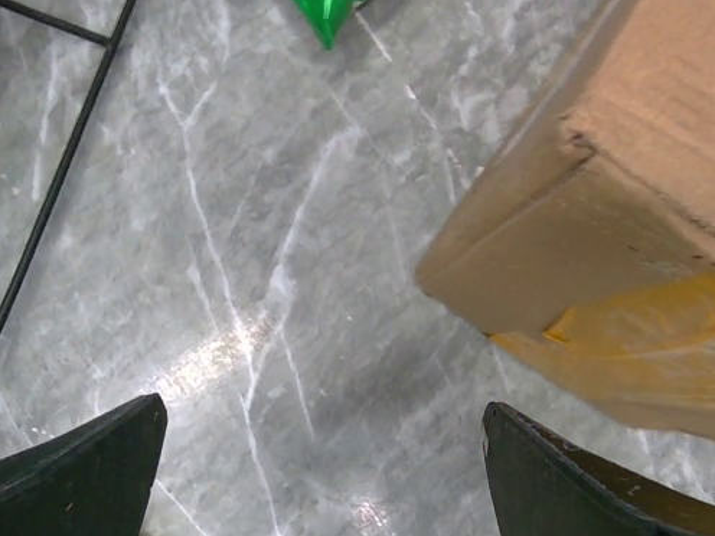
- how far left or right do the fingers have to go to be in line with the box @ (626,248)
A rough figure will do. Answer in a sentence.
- The side offset from the fingertips to the box @ (626,248) works out to 7 cm right.
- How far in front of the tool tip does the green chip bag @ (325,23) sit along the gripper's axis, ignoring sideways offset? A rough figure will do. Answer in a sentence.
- Projected onto the approach axis, the distance from the fingertips to the green chip bag @ (325,23) comes to 19 cm.
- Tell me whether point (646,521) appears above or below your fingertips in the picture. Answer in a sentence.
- Point (646,521) appears below the fingertips in the picture.
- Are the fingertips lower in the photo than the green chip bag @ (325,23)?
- Yes.
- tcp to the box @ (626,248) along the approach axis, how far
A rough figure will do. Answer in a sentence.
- Ignoring sideways offset, the box @ (626,248) is ahead of the fingertips along the gripper's pointing direction by 2 cm.
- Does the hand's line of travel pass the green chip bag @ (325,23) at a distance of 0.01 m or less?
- no
